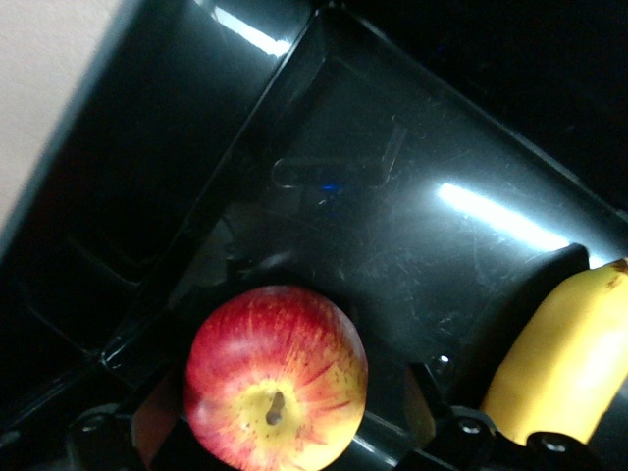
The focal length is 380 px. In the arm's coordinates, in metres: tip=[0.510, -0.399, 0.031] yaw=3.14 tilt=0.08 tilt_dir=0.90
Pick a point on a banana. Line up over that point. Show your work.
Banana: at (559, 378)
Spot straight below the gripper: (293, 383)
Error right in the image ≈ 0.111 m
Error up in the image ≈ 0.004 m
Image right, in the arm's axes = (cos(yaw), sin(yaw)) = (cos(3.14), sin(3.14)) = (-1.000, 0.002)
Image up, in the arm's axes = (-sin(yaw), cos(yaw)) = (-0.002, -1.000)
Move = error right · image right + error up · image up = 0.111 · (-1.000, 0.002) + 0.004 · (-0.002, -1.000) = (-0.111, -0.004) m
New position = tip + move = (0.510, -0.399) + (-0.111, -0.004) = (0.399, -0.403) m
Distance to move = √((-0.111)² + (-0.004)²) = 0.111 m
Lined up to begin with (within 0.02 m)? 0.111 ≥ 0.02, so no
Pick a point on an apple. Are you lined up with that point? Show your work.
Apple: at (278, 370)
Spot straight below the gripper: (293, 383)
Error right in the image ≈ -0.001 m
Error up in the image ≈ 0.023 m
Image right, in the arm's axes = (cos(yaw), sin(yaw)) = (cos(3.14), sin(3.14)) = (-1.000, 0.002)
Image up, in the arm's axes = (-sin(yaw), cos(yaw)) = (-0.002, -1.000)
Move = error right · image right + error up · image up = -0.001 · (-1.000, 0.002) + 0.023 · (-0.002, -1.000) = (0.001, -0.023) m
New position = tip + move = (0.510, -0.399) + (0.001, -0.023) = (0.511, -0.422) m
Distance to move = √(0.001² + (-0.023)²) = 0.023 m
Lined up (within 0.02 m)? 0.023 ≥ 0.02, so no
